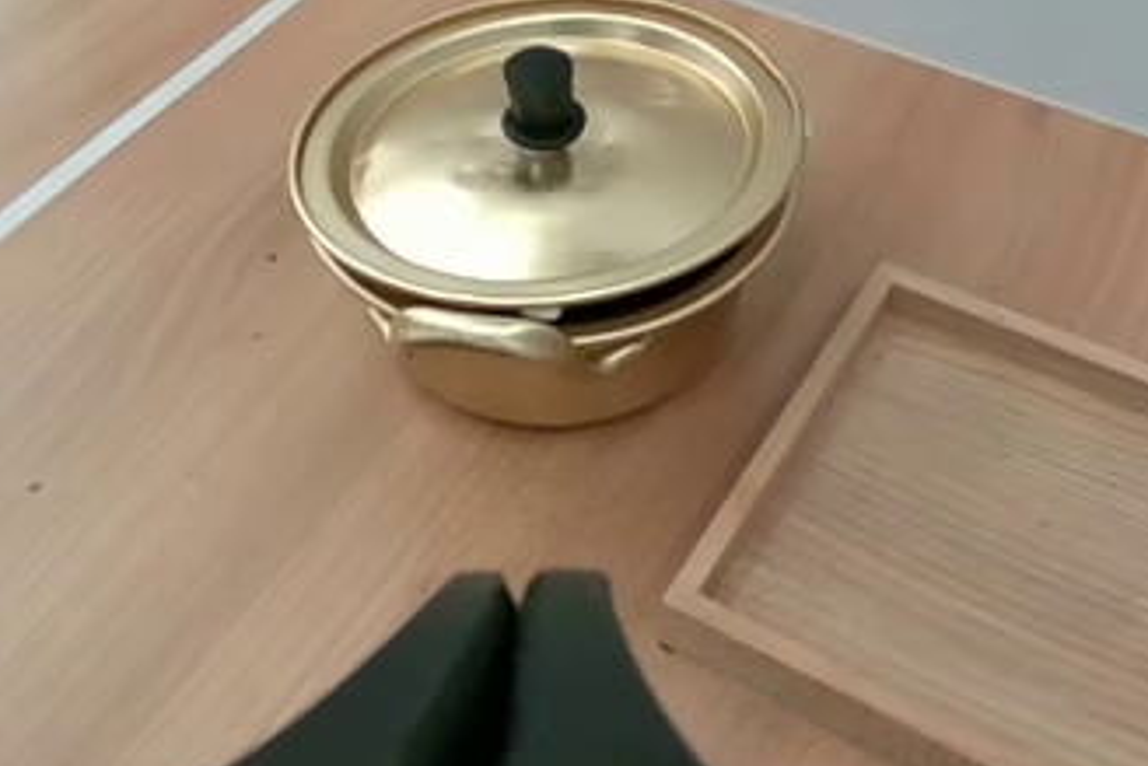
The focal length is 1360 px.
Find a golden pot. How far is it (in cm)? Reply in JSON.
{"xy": [547, 180], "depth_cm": 43.6}
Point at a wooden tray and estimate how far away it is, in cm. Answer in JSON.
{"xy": [1006, 554], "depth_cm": 42.1}
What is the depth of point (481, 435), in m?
0.46
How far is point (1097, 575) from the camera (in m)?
0.42
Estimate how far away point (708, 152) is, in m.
0.46
